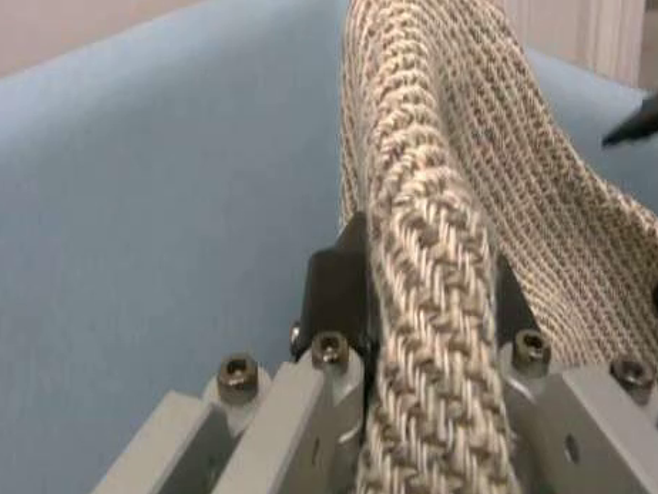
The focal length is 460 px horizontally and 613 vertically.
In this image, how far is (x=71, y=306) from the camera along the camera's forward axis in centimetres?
44.9

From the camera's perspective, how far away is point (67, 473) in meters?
0.448

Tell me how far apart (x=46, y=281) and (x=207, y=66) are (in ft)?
0.832

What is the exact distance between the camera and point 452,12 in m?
0.159

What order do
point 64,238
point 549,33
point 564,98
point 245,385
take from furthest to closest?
point 549,33 > point 564,98 > point 64,238 > point 245,385

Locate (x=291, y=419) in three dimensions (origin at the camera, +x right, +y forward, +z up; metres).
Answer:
(-0.006, 0.077, -0.021)

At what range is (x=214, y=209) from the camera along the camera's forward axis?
1.880 feet

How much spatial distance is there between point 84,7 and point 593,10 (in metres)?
0.995

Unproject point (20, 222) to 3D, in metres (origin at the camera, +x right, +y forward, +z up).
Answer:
(-0.269, 0.417, 0.016)

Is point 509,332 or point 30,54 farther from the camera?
point 30,54

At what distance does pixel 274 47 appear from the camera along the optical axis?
64.3 centimetres

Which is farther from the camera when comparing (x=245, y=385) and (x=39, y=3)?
(x=39, y=3)

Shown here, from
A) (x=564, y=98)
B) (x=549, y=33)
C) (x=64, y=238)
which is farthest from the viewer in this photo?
(x=549, y=33)

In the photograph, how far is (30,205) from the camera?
42.3 centimetres

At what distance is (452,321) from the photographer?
9.3cm

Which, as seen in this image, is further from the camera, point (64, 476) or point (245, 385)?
point (64, 476)

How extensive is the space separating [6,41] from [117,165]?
0.176m

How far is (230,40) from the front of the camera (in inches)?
23.31

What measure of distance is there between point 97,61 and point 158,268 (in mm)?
173

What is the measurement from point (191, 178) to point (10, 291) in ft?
0.651

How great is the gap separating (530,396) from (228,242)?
0.529 meters

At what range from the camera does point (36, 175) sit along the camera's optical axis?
427mm

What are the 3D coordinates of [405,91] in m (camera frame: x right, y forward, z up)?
(0.021, 0.128, 0.033)
